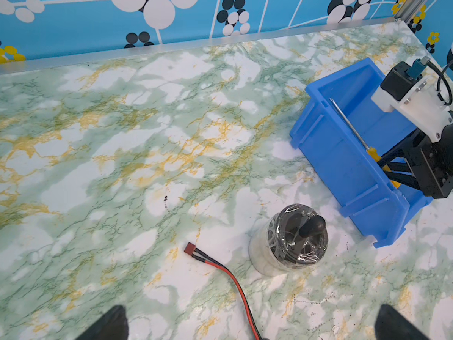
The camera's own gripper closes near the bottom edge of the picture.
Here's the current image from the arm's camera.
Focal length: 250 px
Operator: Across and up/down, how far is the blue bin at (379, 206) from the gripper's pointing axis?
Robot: Shift 19.3 cm to the right and 11.6 cm down.
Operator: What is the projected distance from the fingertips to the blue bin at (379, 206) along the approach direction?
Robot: About 24.3 cm, forward only.
